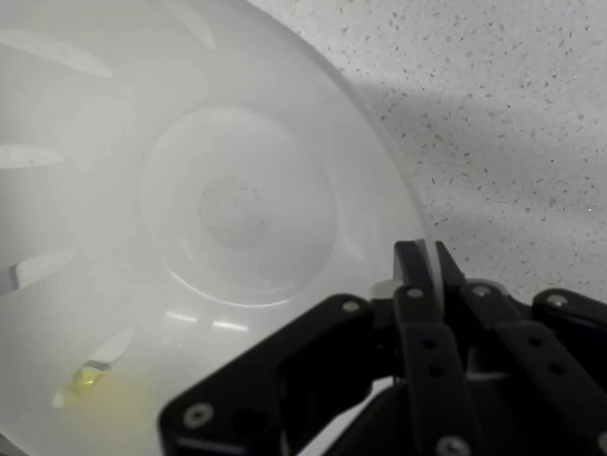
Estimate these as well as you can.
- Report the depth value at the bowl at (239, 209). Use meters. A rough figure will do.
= 0.24
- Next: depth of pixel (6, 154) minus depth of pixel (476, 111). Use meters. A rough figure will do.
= -0.06
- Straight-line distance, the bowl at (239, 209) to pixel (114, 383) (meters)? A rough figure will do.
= 0.10
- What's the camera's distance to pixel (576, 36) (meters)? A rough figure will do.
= 0.24
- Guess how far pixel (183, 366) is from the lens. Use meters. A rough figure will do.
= 0.24
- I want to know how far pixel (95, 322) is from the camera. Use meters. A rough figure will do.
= 0.24
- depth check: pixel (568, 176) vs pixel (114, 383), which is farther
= pixel (568, 176)
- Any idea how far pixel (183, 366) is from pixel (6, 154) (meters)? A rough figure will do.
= 0.13
